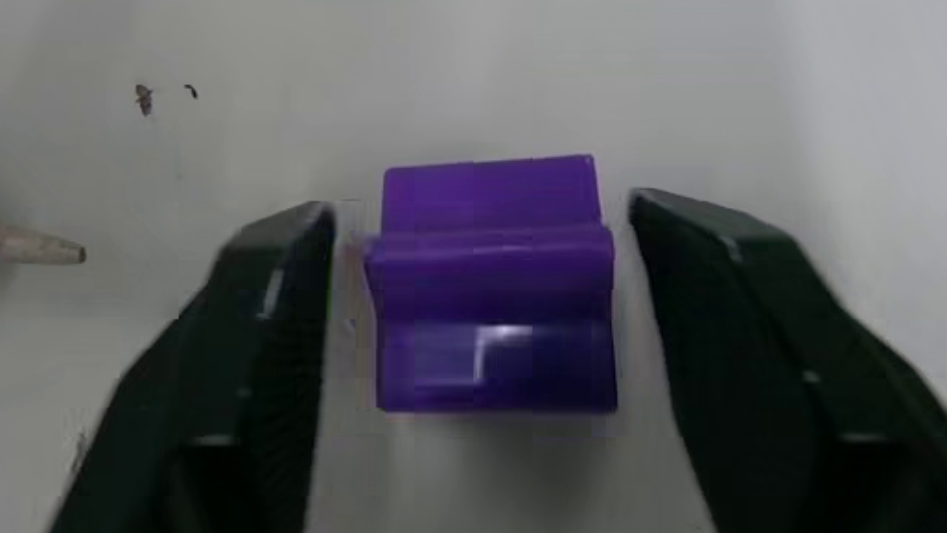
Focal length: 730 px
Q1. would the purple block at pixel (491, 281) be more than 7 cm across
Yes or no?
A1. no

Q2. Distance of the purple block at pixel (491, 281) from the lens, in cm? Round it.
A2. 9 cm

